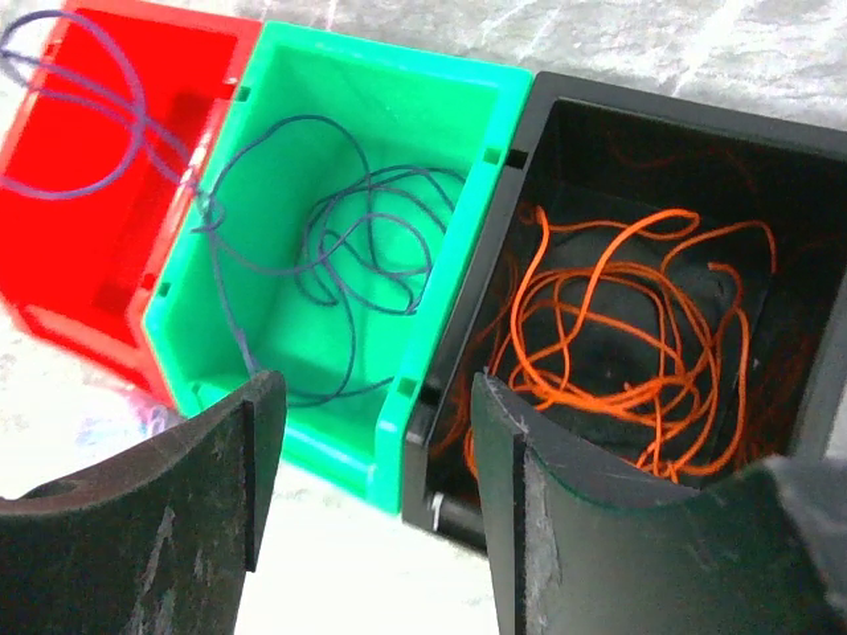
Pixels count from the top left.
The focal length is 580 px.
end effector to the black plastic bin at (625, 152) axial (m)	0.110
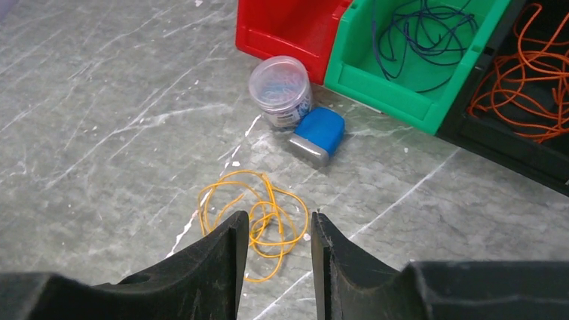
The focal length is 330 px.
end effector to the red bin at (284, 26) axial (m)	0.326
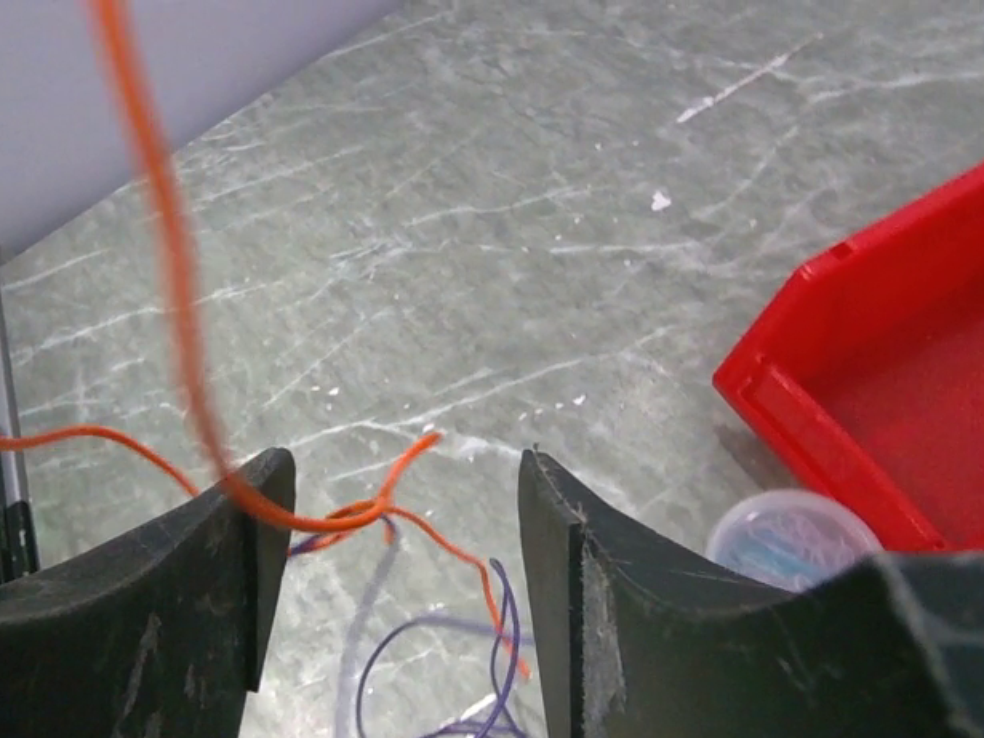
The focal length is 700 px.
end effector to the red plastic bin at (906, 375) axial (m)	0.124
